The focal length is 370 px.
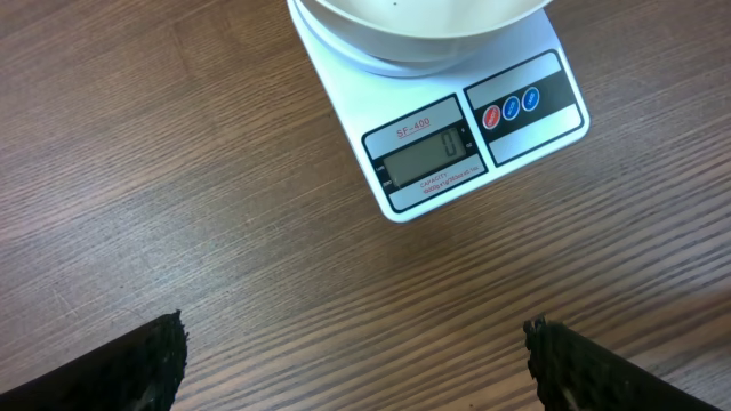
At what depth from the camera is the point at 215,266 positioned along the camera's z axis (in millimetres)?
251

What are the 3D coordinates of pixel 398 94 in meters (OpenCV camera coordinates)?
(0.020, -0.071, 0.235)

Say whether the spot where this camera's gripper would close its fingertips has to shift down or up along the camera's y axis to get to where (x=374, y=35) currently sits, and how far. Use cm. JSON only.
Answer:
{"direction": "up", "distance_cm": 10.9}

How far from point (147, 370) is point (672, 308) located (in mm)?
320

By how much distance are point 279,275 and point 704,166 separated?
0.311 meters

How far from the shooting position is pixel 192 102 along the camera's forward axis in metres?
0.255

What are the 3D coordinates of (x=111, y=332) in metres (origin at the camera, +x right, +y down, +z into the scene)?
(-0.173, 0.085, 0.248)

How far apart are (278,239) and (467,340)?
0.147 m

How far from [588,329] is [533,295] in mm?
46

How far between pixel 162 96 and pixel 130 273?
12.3cm

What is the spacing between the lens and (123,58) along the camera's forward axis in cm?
25.5

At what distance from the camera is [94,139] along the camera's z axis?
0.253m

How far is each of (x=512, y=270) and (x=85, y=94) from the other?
32.0 cm

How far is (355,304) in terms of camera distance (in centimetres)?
25.3

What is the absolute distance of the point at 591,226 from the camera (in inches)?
10.20

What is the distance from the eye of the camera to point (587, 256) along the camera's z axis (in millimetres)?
258

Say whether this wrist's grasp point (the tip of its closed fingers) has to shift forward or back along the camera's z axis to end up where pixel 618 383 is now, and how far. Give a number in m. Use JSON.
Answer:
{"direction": "back", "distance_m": 0.028}

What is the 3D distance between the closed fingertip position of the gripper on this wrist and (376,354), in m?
0.170

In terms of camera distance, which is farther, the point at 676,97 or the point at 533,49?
the point at 676,97

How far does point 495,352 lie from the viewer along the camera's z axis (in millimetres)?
254

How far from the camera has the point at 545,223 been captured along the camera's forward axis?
25.8 cm

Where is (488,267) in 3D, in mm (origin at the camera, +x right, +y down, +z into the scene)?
(84, 42, 256)

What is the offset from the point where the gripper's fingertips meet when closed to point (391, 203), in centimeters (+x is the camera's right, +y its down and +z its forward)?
(1.6, -3.5, 14.3)
